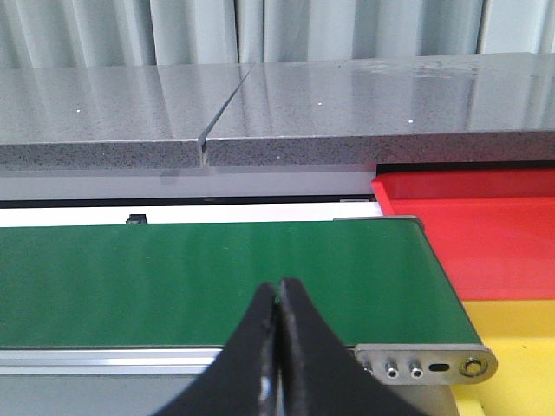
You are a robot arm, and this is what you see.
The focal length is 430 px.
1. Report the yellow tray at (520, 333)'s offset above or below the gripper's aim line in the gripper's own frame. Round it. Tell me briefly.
Move the gripper 15 centimeters down.
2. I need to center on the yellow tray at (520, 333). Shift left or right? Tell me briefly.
Right, that's it.
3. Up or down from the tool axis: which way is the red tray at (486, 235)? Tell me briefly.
Go down.
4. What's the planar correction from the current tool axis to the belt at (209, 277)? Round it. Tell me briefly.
It's 5 centimeters left and 10 centimeters down.
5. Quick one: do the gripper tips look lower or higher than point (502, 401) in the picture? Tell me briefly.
In the picture, the gripper tips appear higher than point (502, 401).
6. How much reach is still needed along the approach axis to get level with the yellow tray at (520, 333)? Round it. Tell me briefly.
Approx. 18 centimeters.
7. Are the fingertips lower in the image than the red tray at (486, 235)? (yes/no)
Yes.
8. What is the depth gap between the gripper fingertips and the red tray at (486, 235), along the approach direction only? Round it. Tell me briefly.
That'd be 34 centimeters.
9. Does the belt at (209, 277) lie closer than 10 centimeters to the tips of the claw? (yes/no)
No.
